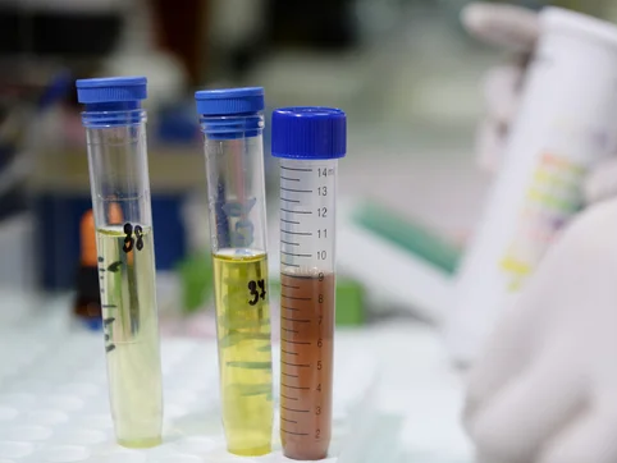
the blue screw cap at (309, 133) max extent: 2 cm.
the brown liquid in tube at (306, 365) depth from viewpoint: 40 cm.
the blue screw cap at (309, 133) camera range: 39 cm.
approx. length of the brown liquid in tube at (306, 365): 5 cm.
